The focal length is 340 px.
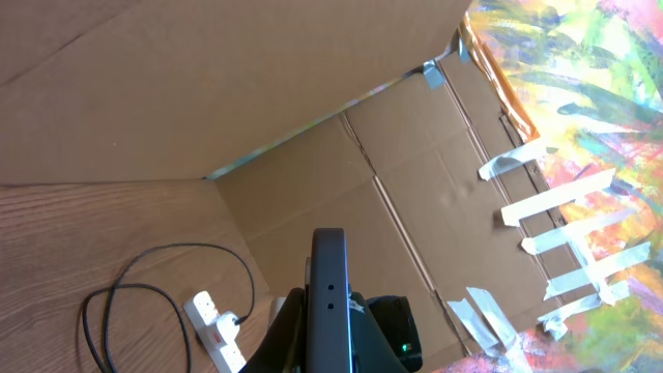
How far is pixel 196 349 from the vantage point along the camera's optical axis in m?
0.598

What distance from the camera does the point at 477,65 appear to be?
37.87 inches

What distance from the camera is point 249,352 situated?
0.752m

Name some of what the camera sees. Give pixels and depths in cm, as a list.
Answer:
- socket (215,331): 61.5 cm
- cardboard wall (310,62): 55.9 cm

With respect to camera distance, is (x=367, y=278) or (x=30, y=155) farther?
(x=367, y=278)

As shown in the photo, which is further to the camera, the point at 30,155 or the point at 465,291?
the point at 465,291

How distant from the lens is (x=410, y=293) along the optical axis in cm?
99.8

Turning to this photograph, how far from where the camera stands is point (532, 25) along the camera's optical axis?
94.5 centimetres

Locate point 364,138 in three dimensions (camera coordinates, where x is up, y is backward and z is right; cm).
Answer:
(14.4, -99.7, 9.4)

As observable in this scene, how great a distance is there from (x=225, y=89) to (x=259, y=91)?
0.082 meters

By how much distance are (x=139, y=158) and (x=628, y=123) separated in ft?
3.980

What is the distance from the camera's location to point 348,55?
61.4 cm

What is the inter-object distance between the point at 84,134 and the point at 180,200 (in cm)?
40.3

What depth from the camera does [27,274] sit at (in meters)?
0.396

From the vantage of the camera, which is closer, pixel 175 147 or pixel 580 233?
pixel 175 147

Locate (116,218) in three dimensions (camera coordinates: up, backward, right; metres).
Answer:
(-0.053, -0.576, -0.372)

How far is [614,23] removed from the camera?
0.924 meters

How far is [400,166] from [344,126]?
20.2 centimetres
